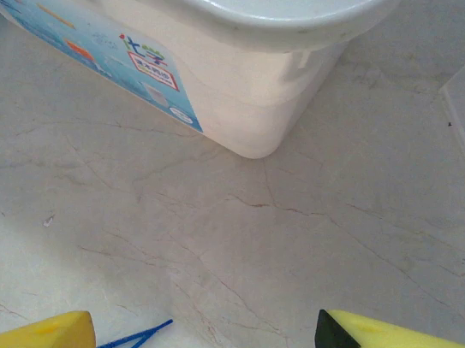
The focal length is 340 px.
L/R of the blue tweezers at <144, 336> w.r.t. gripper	left
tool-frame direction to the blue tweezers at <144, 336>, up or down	down
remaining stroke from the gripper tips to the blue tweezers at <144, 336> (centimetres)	9.6
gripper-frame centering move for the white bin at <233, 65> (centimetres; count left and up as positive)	[-1.0, 6.3]
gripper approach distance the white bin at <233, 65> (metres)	0.061
